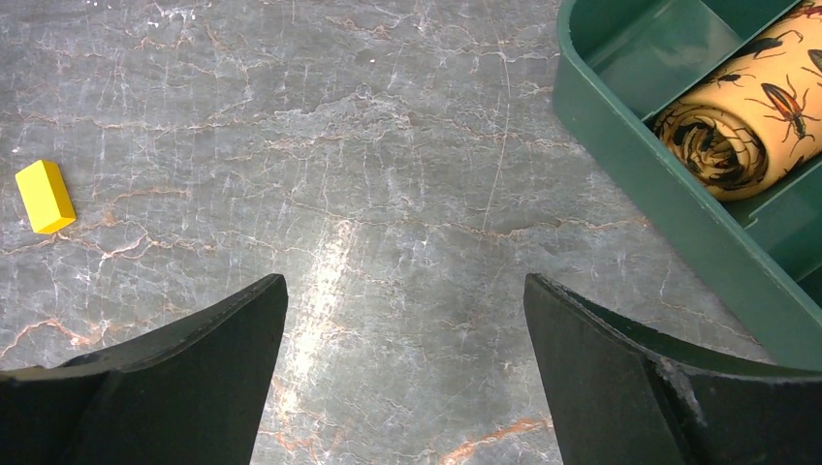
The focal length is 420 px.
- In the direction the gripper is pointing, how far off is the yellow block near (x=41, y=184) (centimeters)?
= 14.1
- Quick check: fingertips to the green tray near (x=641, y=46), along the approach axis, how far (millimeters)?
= 165
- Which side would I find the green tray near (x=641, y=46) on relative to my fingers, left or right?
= right
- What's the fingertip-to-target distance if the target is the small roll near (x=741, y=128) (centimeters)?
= 15.5
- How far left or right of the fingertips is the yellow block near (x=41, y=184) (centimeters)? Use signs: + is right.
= -27.1
